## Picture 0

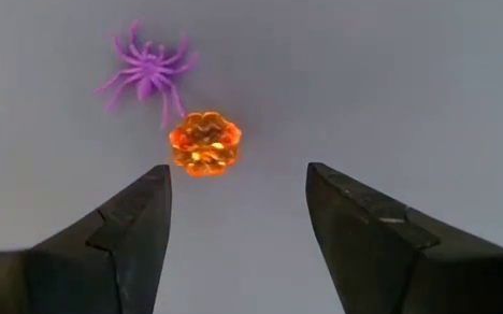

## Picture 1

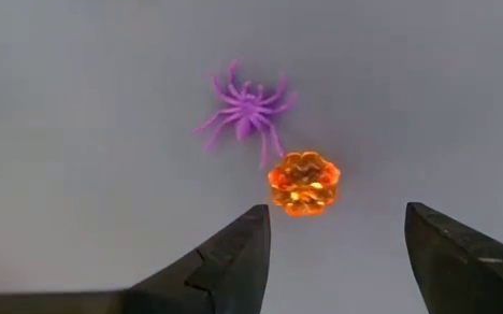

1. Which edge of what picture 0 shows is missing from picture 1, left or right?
right
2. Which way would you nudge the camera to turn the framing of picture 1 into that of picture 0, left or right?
right
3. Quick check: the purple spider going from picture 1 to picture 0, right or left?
left
